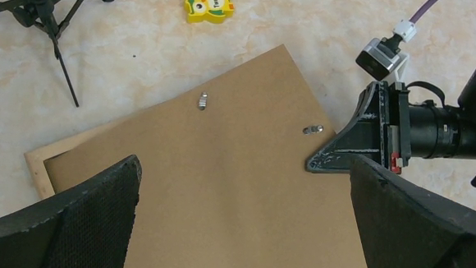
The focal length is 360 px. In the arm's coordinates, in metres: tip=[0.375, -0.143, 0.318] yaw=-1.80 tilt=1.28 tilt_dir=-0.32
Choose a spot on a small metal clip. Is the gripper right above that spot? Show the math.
Small metal clip: pixel (204, 95)
Going straight down, the gripper lands at: (180, 228)
Offset right in the image ~ 0.017 m
Offset up in the image ~ 0.153 m
Image right, in the arm's axes = (cos(yaw), sin(yaw)) = (cos(-1.80), sin(-1.80)) = (-0.227, -0.974)
Image up, in the arm's axes = (-sin(yaw), cos(yaw)) = (0.974, -0.227)
Move = offset right * image right + offset up * image up = 0.017 * (-0.227, -0.974) + 0.153 * (0.974, -0.227) = (0.145, -0.051) m
Target = tip + move = (0.375, -0.143) + (0.145, -0.051) = (0.520, -0.194) m
Length of the move = sqrt(0.145**2 + (-0.051)**2) = 0.154 m
Lined up (within 0.02 m)? 0.154 >= 0.02, so no
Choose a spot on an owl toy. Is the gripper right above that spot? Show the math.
Owl toy: pixel (209, 6)
Going straight down, the gripper lands at: (180, 228)
Offset right in the image ~ 0.020 m
Offset up in the image ~ 0.302 m
Image right, in the arm's axes = (cos(yaw), sin(yaw)) = (cos(-1.80), sin(-1.80)) = (-0.227, -0.974)
Image up, in the arm's axes = (-sin(yaw), cos(yaw)) = (0.974, -0.227)
Move = offset right * image right + offset up * image up = 0.020 * (-0.227, -0.974) + 0.302 * (0.974, -0.227) = (0.290, -0.088) m
Target = tip + move = (0.375, -0.143) + (0.290, -0.088) = (0.665, -0.231) m
Length of the move = sqrt(0.290**2 + (-0.088)**2) = 0.303 m
Lined up (within 0.02 m)? 0.303 >= 0.02, so no
